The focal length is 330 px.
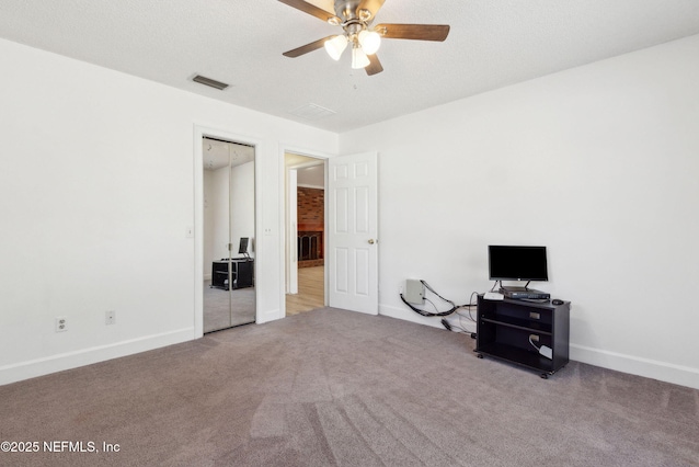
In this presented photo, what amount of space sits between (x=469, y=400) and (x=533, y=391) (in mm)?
509

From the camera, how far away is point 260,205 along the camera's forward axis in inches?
156

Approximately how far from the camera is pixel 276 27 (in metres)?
2.30

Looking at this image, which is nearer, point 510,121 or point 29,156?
point 29,156

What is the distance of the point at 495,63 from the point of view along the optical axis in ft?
9.19

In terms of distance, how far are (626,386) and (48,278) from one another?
446cm

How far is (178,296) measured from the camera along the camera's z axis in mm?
3276

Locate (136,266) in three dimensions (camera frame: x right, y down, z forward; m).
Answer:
(-1.96, 0.31, 3.02)

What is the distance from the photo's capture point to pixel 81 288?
108 inches

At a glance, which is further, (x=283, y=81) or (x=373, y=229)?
(x=373, y=229)

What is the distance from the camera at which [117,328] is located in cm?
292

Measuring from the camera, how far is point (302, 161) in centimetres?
520

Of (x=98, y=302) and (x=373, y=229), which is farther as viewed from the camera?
(x=373, y=229)

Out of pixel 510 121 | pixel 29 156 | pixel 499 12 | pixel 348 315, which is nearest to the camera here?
pixel 499 12

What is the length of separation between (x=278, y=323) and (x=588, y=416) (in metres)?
3.00

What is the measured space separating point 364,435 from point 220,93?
3347 mm

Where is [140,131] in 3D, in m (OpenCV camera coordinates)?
(-1.94, -0.95, 3.06)

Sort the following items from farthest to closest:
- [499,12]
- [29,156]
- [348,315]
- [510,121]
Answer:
1. [348,315]
2. [510,121]
3. [29,156]
4. [499,12]

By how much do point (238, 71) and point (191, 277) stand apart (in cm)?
205

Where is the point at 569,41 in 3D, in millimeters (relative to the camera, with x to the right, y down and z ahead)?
(1641, -1437, 2456)

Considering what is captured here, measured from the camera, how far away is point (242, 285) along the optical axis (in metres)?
3.89

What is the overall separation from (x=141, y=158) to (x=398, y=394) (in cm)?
301

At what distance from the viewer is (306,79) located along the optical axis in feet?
10.2
